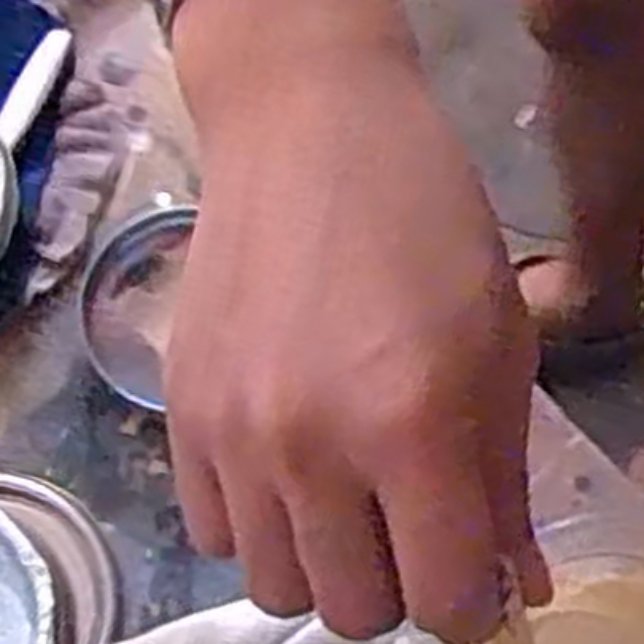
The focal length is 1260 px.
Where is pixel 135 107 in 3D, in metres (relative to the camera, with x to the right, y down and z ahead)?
(-0.069, -0.079, 0.492)

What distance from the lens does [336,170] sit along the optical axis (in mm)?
278

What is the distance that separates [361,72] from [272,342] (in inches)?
2.54

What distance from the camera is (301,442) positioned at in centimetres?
25.8

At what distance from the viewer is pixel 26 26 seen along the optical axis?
500 millimetres

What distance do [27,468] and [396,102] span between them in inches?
8.85

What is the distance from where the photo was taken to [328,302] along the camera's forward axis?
0.264 metres

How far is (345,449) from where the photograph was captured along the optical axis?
25.5 centimetres

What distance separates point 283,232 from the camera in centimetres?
27.8

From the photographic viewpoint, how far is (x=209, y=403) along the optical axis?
0.279 metres

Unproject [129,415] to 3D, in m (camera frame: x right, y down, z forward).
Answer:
(-0.068, 0.034, 0.452)

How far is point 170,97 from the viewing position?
49.0cm

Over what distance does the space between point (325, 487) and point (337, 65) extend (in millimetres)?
93

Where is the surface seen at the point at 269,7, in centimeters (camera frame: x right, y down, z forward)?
(-1.1, -6.9, 29.3)

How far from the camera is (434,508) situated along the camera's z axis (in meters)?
0.256

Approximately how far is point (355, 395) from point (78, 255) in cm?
24.0

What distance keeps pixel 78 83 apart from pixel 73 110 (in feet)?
0.036

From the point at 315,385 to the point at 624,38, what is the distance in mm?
542
